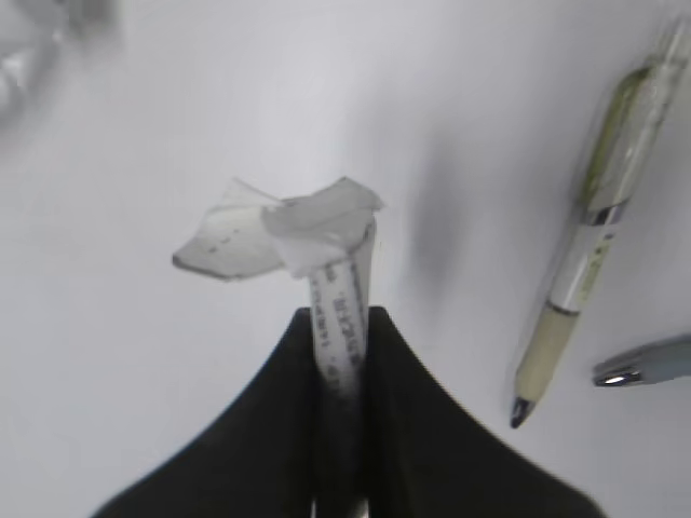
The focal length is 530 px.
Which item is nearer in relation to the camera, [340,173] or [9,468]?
[340,173]

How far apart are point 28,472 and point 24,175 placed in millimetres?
155

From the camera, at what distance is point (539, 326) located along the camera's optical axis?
189 millimetres

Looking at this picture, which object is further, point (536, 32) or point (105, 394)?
point (105, 394)

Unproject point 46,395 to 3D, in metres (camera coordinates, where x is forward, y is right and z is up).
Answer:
(0.242, -0.136, -0.071)

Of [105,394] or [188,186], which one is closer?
[188,186]

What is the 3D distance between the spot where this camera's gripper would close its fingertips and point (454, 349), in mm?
93

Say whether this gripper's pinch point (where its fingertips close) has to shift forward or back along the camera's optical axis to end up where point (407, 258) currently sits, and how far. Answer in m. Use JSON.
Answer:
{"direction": "forward", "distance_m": 0.070}

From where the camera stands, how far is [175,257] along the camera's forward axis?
202mm

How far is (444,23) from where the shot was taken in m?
0.160

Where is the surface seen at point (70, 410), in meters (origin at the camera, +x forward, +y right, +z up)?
(0.243, -0.126, -0.078)

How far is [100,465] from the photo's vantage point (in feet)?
0.829

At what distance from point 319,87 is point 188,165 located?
2.19 inches

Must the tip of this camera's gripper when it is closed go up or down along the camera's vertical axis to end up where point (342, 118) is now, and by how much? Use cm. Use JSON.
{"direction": "up", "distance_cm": 6.5}

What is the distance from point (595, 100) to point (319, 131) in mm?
87

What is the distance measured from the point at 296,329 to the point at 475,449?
4.7 cm

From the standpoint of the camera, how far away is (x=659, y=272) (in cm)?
18.0

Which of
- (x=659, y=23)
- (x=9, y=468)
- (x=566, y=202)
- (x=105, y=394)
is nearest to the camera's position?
(x=659, y=23)

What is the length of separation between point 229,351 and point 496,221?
0.118m

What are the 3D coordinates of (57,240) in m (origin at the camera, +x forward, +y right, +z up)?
(0.211, -0.114, -0.001)

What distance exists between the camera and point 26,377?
24.0cm

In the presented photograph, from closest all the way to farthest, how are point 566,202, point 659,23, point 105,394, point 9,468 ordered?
point 659,23 → point 566,202 → point 105,394 → point 9,468

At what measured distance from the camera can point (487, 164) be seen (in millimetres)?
174

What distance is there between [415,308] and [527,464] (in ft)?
0.436

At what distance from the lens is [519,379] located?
0.649 feet

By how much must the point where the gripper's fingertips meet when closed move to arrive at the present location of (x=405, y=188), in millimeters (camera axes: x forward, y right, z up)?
(61, 21, 43)

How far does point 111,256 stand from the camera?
0.210 metres
